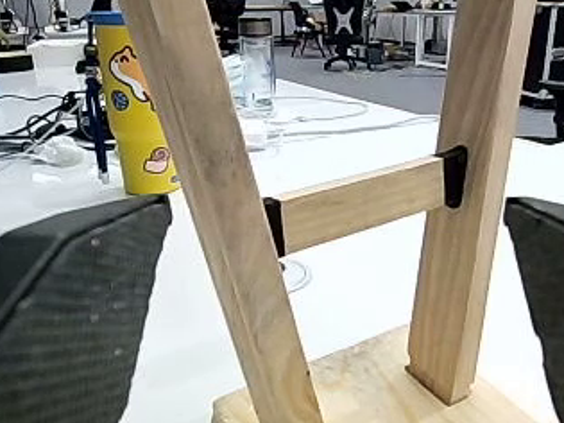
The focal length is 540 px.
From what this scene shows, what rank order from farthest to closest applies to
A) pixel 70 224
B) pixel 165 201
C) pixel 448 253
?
pixel 448 253
pixel 165 201
pixel 70 224

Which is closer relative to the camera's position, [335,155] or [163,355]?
[163,355]

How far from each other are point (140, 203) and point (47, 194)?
2.096ft

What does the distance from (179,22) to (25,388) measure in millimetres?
131

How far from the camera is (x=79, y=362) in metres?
0.074

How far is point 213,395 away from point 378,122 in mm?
709

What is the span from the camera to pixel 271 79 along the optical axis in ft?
3.413

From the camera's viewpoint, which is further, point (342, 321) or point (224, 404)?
point (342, 321)

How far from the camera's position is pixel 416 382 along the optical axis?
0.950ft

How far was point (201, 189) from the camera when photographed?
0.193 m

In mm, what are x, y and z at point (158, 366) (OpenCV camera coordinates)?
(-76, 95, 352)

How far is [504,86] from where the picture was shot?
0.245m

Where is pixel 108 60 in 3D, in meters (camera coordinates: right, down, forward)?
(-0.188, -0.166, 0.602)

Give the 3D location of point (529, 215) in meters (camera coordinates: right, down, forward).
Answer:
(0.040, 0.001, 0.084)

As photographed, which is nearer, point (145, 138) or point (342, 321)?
point (342, 321)

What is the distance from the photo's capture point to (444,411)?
27.0 cm

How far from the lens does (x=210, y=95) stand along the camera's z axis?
0.587 feet

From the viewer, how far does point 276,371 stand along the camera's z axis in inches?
8.69

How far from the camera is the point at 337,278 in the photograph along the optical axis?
44.0 centimetres

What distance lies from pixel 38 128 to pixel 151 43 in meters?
0.834

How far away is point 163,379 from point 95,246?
0.284m

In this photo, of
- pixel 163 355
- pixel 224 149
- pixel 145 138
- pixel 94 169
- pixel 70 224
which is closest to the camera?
pixel 70 224

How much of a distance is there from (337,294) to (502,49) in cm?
23.4
